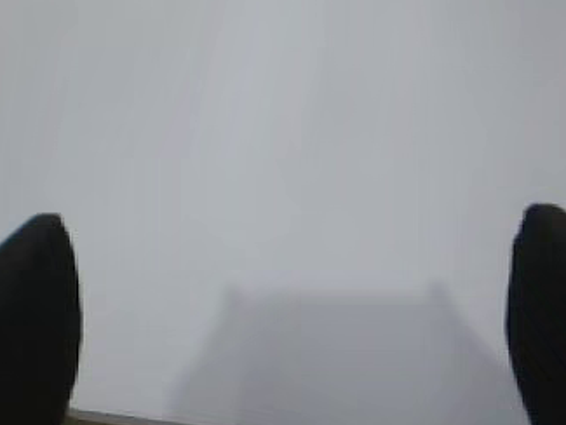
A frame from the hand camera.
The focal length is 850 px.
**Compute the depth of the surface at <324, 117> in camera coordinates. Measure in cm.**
31.8 cm

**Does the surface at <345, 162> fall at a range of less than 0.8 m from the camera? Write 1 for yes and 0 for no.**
1

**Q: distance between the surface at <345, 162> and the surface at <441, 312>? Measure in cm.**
6.3 cm

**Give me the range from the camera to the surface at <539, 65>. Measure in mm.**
320 mm

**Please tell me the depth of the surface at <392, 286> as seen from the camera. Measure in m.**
0.289 m

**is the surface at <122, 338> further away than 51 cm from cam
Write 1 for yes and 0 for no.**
0

